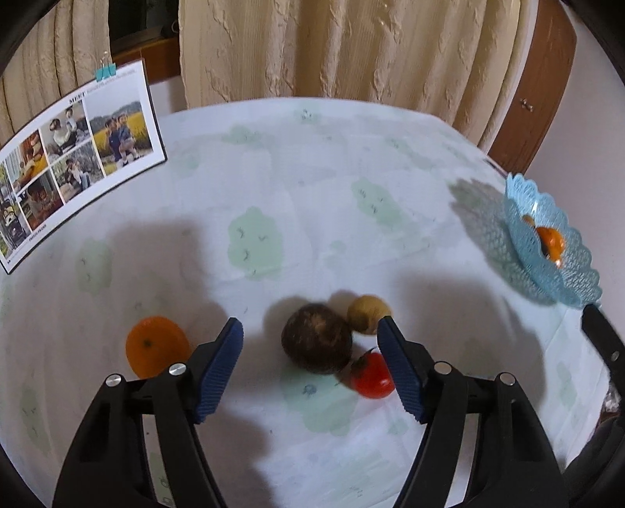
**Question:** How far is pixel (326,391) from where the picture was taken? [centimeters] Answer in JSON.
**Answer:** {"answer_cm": 12.2}

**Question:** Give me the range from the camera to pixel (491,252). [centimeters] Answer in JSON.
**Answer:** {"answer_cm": 20.6}

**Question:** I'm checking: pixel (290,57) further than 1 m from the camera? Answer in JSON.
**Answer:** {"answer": false}

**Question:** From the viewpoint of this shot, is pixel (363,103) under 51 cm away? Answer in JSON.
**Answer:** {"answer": true}

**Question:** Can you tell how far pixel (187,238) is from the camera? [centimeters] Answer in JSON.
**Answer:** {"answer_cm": 17.6}

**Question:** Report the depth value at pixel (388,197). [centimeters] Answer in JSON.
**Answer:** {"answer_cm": 23.2}

